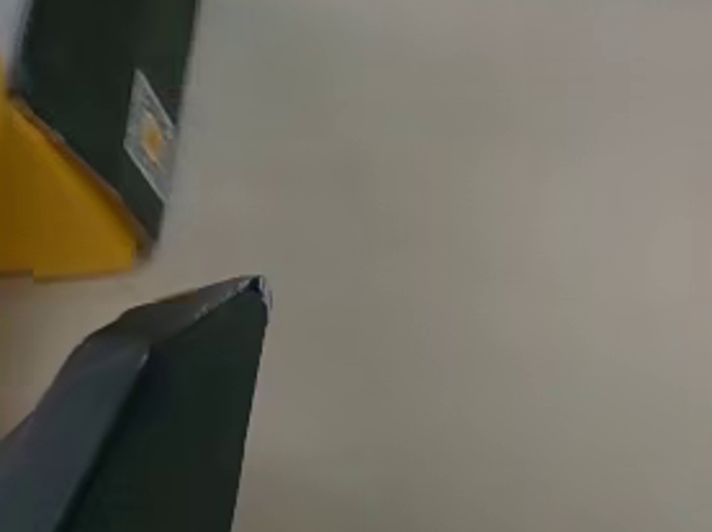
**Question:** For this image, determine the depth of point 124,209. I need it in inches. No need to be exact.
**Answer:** ~10 inches

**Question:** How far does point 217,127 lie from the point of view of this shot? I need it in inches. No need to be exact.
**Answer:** ~11 inches

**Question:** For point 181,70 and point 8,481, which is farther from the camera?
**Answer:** point 181,70

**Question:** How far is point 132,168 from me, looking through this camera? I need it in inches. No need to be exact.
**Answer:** ~10 inches

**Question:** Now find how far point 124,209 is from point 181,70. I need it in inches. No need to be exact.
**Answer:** ~2 inches

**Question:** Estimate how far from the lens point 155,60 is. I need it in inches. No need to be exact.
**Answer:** ~11 inches

